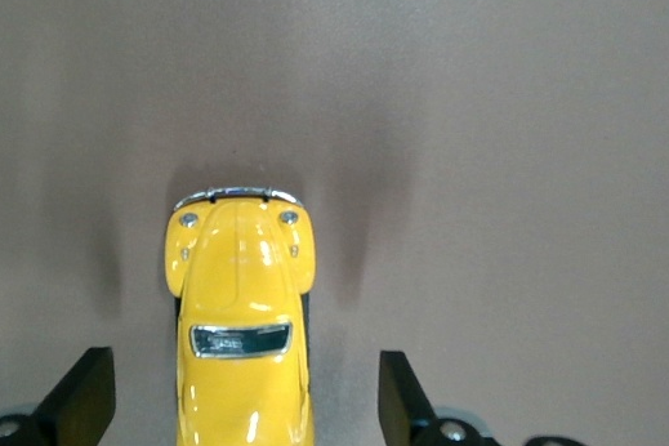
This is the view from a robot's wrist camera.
Aiming the tool tip at the yellow beetle car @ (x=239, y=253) without moving forward requires 0.1in to the left and 1.7in up.
